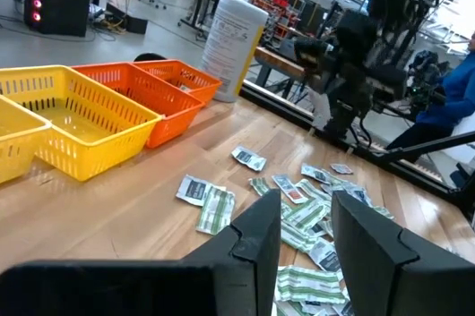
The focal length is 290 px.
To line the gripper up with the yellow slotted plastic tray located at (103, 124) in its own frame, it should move 24.5 centimeters to the left and 3.3 centimeters down.
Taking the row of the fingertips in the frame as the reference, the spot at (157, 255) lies below it.
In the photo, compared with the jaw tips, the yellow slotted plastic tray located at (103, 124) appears higher.
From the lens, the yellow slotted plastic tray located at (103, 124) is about 37.9 centimeters away.
